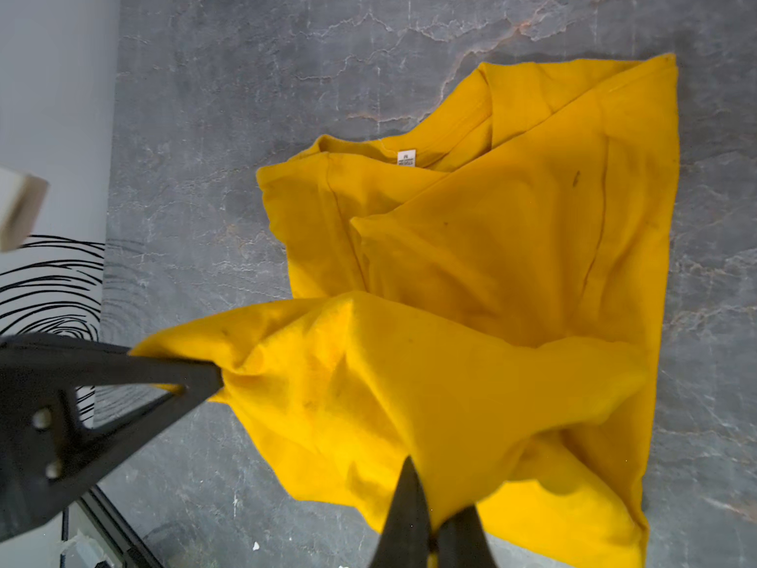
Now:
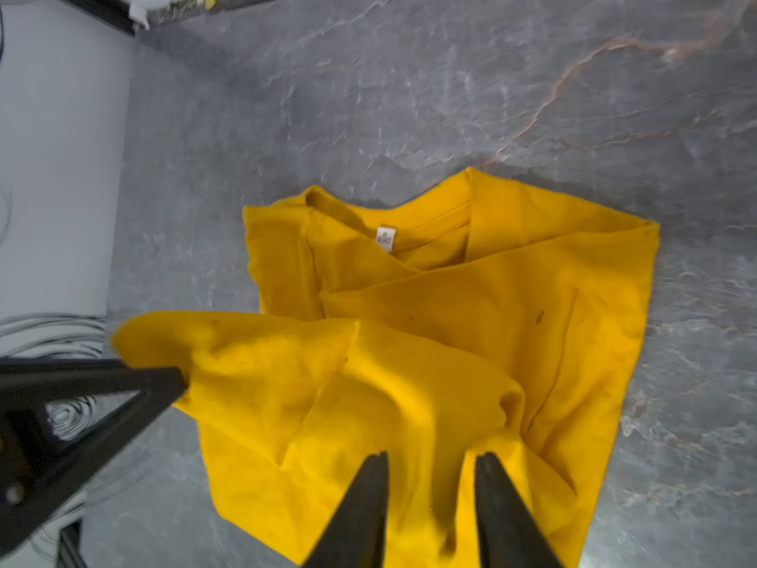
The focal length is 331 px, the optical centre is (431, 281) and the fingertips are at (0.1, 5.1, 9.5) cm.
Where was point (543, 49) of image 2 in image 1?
out of view
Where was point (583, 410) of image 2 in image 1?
[635, 246]
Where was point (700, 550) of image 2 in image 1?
[716, 364]
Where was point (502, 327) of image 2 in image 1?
[539, 202]
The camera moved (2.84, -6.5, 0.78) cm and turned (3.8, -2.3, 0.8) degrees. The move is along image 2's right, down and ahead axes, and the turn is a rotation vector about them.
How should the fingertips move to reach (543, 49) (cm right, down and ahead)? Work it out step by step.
Match in image 1: out of view, so can't triangulate
Depth ~ 18.1 cm
Right of the camera ~ 6.2 cm
Down from the camera ~ -11.9 cm
Offset = (right, down, depth) - fingertips = (6.2, -11.9, 18.1) - (0.1, 5.1, 9.5) = (6.1, -17.0, 8.6) cm
Between the fingers? no
